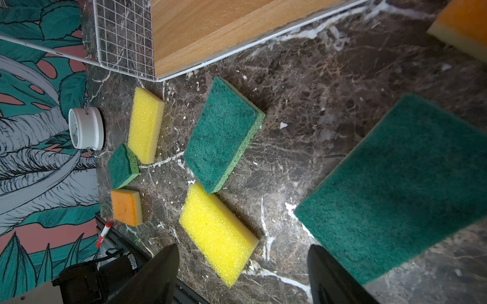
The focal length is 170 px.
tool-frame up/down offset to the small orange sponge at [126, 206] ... 17.8 cm down
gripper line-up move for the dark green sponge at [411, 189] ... 11.0 cm right, 2.2 cm up
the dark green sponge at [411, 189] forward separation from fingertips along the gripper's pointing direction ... 2.6 cm
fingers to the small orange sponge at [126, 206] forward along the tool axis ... 23.7 cm
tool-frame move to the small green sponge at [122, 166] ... 25.6 cm left, 9.7 cm down, 26.7 cm forward
